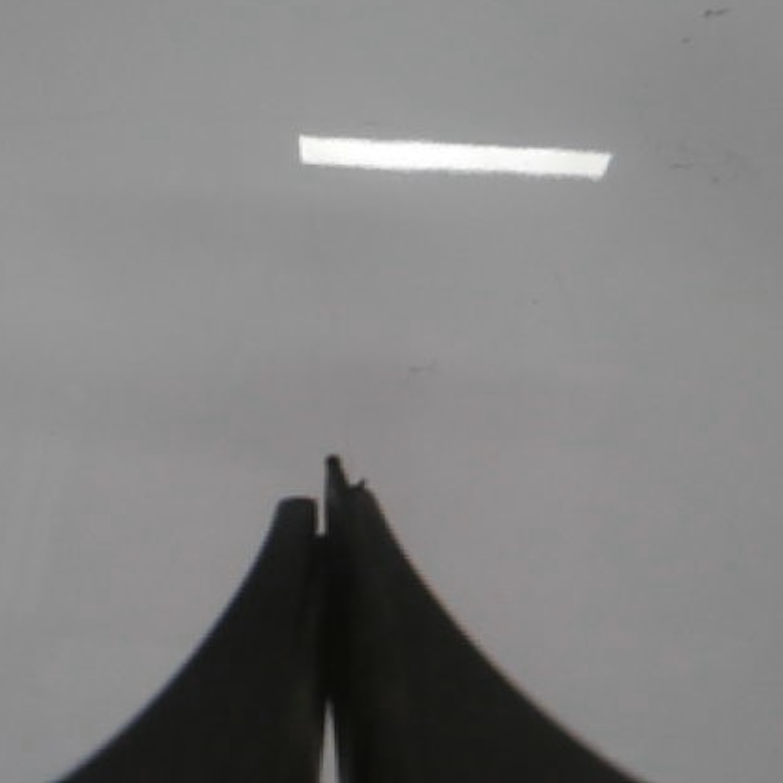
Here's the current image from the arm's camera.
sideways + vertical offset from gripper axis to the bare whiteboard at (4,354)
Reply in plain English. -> It's 135 millimetres left and 81 millimetres down.
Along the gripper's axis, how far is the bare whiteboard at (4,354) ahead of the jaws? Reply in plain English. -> Close to 257 millimetres.
